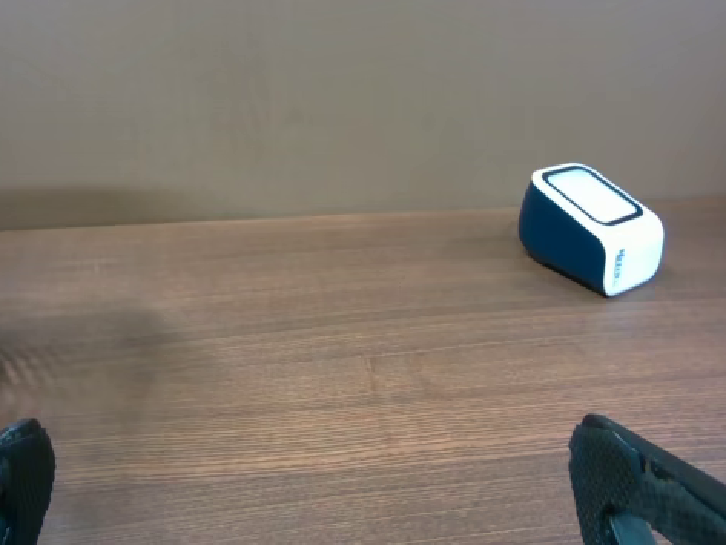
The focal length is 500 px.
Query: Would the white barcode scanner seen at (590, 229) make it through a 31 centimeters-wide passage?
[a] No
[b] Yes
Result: b
